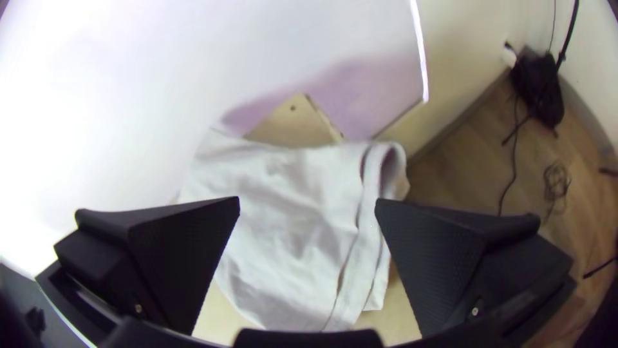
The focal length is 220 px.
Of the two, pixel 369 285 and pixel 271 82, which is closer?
pixel 369 285

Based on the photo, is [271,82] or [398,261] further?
[271,82]

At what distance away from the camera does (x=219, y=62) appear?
0.275 metres

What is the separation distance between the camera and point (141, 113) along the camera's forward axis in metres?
0.262

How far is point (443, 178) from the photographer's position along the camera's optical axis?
90.3 centimetres

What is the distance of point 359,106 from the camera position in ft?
1.577

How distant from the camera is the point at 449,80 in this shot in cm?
57.8

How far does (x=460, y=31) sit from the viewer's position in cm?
42.7

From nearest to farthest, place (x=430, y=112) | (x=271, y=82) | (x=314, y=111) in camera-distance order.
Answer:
(x=314, y=111)
(x=271, y=82)
(x=430, y=112)

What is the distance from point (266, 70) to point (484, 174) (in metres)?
1.061

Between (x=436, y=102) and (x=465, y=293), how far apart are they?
0.738 meters

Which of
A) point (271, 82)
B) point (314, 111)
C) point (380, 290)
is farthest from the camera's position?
point (271, 82)

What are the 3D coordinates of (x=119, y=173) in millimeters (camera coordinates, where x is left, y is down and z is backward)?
(356, 49, -303)

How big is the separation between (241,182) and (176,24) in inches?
8.42

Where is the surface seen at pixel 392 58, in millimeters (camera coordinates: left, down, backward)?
(-177, -184, -413)

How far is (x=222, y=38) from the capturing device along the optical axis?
252 mm

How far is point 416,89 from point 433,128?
0.335 m

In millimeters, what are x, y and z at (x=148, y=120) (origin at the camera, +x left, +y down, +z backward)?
(246, -42, -276)

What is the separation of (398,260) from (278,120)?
250 millimetres

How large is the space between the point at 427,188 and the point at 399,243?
1008mm

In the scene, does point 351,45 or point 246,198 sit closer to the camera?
point 246,198

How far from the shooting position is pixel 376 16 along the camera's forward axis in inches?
12.61

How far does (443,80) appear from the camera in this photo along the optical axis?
0.563m
